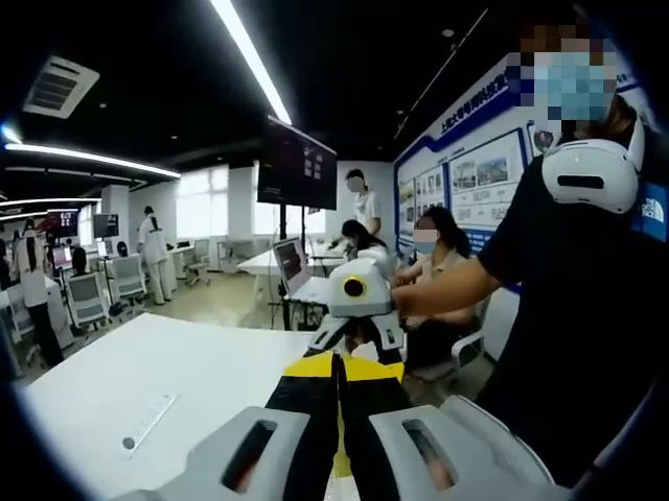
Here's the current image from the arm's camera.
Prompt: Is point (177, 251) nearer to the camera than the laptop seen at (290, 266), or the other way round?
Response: The laptop seen at (290, 266) is the nearer one.

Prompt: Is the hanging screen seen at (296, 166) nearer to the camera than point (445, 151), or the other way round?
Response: The hanging screen seen at (296, 166) is the nearer one.

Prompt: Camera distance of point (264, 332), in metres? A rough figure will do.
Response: I'd say 0.81 metres.

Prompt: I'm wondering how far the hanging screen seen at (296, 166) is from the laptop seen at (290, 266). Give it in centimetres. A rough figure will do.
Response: roughly 45 centimetres

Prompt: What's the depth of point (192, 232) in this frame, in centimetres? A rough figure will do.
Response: Point (192, 232) sits about 442 centimetres away.

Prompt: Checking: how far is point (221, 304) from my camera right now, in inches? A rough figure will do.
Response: 114 inches or so.

